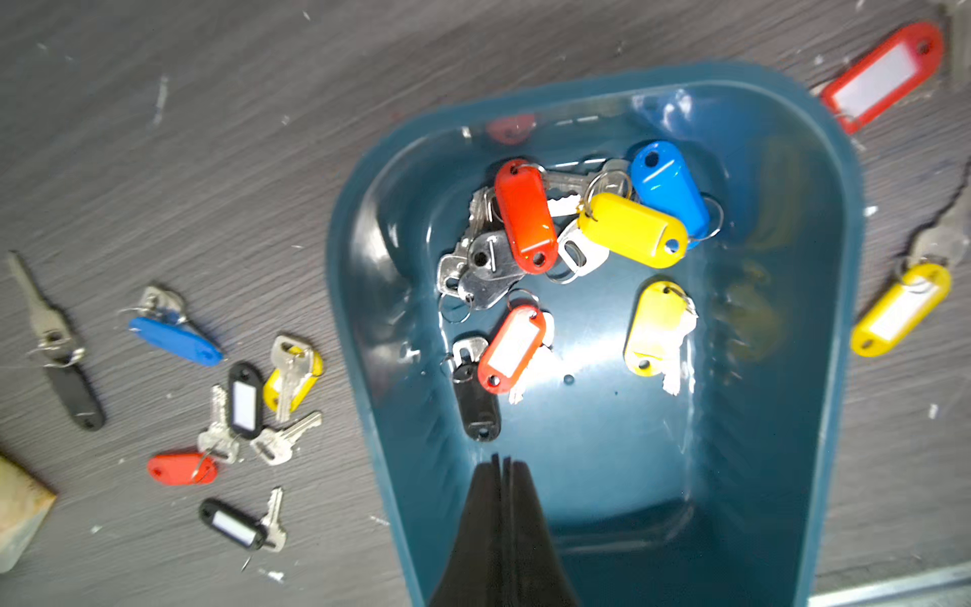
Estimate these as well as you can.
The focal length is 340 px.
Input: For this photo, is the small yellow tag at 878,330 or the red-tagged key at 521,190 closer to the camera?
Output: red-tagged key
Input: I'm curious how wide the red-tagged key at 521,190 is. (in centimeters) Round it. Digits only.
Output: 2
